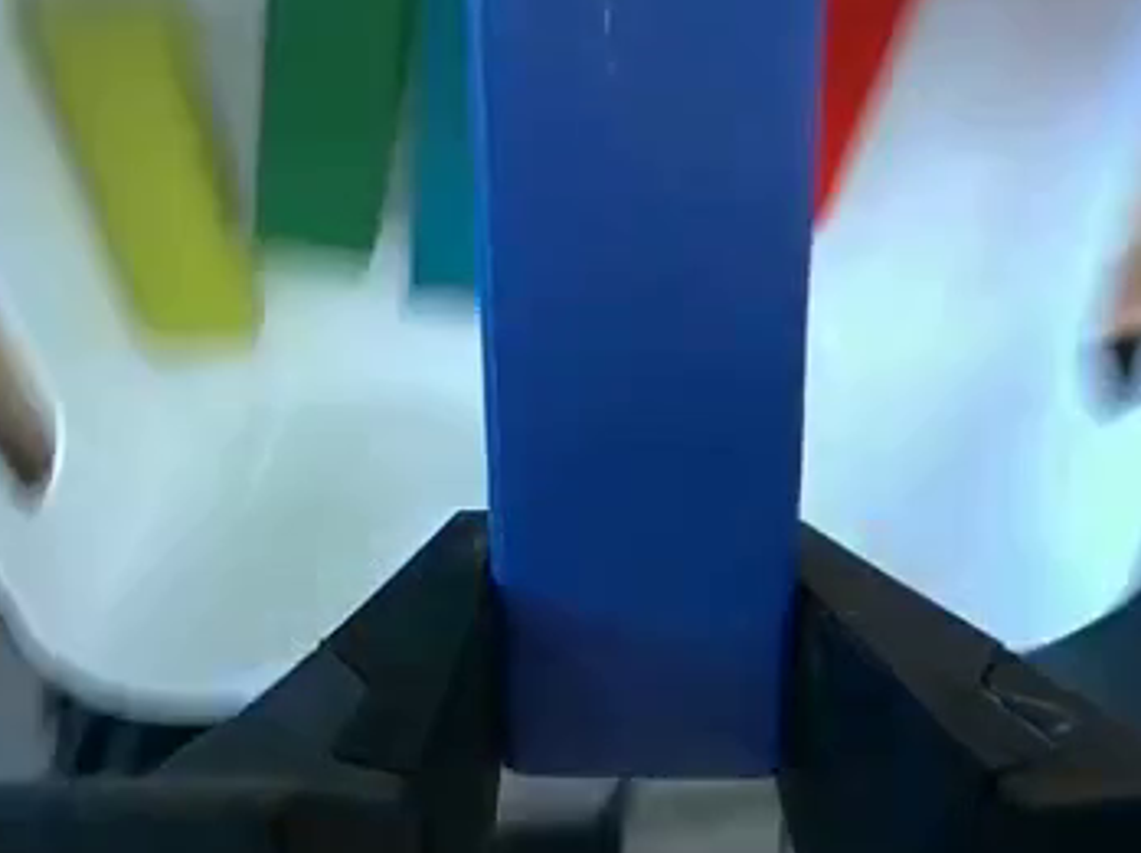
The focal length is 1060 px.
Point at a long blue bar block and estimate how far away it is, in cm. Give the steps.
Location: (645, 266)
Endpoints: (478, 299), (805, 299)
Apparent size = 805 − 478 = 327 px
Physical size ≈ 2.5 cm
Depth = focal length × physical size ÷ apparent size = 1060 × 2.5 ÷ 327 = 8.1 cm
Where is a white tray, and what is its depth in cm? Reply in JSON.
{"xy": [1116, 495], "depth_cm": 18.5}
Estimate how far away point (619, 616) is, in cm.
8.8
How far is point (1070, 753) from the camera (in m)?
0.061
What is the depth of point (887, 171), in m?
0.226
